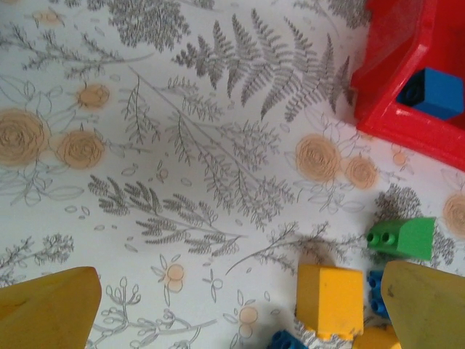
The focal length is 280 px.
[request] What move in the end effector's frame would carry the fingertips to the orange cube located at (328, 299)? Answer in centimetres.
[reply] 5.7 cm right; 7.5 cm down; 5.5 cm forward
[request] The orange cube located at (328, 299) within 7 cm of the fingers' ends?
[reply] no
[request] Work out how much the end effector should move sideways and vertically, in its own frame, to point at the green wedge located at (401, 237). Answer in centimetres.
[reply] 11.5 cm right; 5.4 cm down
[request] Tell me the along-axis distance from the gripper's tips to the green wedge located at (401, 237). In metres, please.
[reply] approx. 0.089 m
